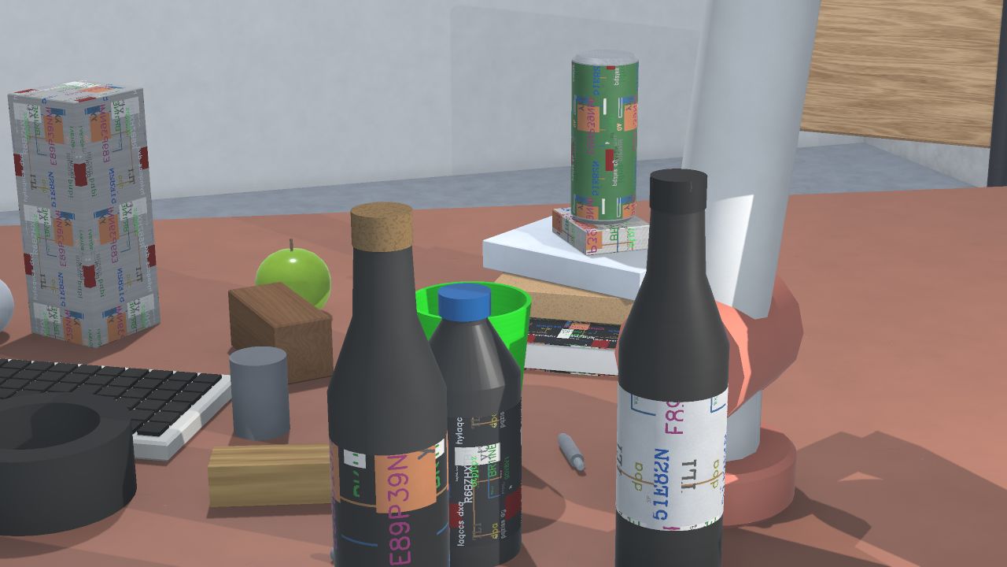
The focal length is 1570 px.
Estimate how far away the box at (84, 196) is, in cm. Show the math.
Real span ≈ 21.3 cm
Endpoints: (73, 80), (100, 345)
Span in pixels = √((100 − 73)² + (345 − 80)²) = 266 px
Distance from the camera = focal length × real span / span in pixels = 1570 × 21.3 / 266 = 125.7 cm
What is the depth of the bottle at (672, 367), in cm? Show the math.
Real span ≈ 5.8 cm
Endpoints: (619, 367), (728, 369)
Span in pixels = √((728 − 619)² + (369 − 367)²) = 109 px
Distance from the camera = focal length × real span / span in pixels = 1570 × 5.8 / 109 = 83.5 cm
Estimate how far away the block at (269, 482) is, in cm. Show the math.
Real span ≈ 3.8 cm
Endpoints: (268, 445), (270, 505)
Span in pixels = √((270 − 268)² + (505 − 445)²) = 60 px
Distance from the camera = focal length × real span / span in pixels = 1570 × 3.8 / 60 = 99.4 cm
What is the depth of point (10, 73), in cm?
416.5
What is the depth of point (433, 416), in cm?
77.5
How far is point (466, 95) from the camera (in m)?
4.571
